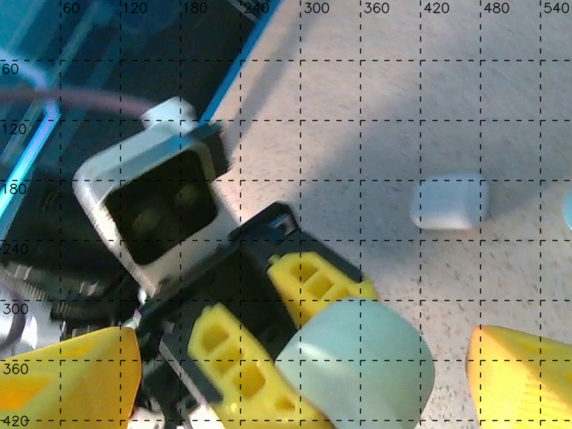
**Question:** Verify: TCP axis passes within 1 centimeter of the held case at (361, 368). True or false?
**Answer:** false

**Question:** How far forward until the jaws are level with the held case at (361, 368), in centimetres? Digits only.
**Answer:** 1.2

